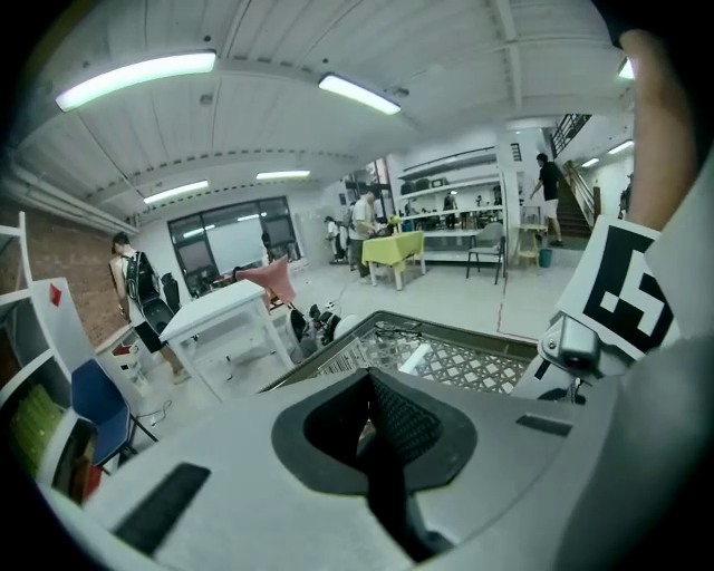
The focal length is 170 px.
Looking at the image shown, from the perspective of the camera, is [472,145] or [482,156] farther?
[472,145]

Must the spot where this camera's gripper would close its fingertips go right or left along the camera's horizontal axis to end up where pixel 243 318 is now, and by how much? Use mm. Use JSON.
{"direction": "left", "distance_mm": 848}

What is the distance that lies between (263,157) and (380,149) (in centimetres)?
261.2

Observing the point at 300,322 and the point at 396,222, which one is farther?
the point at 396,222

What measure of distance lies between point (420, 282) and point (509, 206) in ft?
6.66

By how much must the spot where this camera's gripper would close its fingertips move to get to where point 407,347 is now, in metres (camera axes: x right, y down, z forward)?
(0.116, 0.120, 0.339)

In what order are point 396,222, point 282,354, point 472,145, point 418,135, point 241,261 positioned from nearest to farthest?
1. point 282,354
2. point 396,222
3. point 418,135
4. point 241,261
5. point 472,145

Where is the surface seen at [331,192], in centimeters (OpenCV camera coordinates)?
(-108.5, -321.0, 531.1)

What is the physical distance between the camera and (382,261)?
2.35 m

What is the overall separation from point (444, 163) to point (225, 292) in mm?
3357

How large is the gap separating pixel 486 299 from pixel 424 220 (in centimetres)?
243.9

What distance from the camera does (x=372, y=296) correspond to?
241.5 centimetres

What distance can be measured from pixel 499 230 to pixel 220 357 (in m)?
3.21

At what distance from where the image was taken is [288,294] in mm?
2004

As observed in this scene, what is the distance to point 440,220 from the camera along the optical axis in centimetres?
338.1

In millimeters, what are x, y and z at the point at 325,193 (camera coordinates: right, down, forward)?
(-1283, -3094, 5169)

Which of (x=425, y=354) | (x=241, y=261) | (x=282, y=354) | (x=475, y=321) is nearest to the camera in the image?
(x=425, y=354)

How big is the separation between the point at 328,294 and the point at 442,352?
2.49 m

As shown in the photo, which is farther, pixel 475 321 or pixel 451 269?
pixel 451 269

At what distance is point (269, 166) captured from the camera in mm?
2908

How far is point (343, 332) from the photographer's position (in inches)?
42.25

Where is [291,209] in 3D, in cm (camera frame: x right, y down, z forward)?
(-216.3, -231.3, 460.7)

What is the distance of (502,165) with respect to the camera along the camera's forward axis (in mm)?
1914

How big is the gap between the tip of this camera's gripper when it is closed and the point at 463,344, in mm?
412

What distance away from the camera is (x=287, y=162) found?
290.9cm

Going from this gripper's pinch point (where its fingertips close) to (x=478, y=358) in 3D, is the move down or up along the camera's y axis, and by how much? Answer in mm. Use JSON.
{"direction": "down", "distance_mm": 126}

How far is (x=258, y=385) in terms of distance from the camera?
3.783 ft
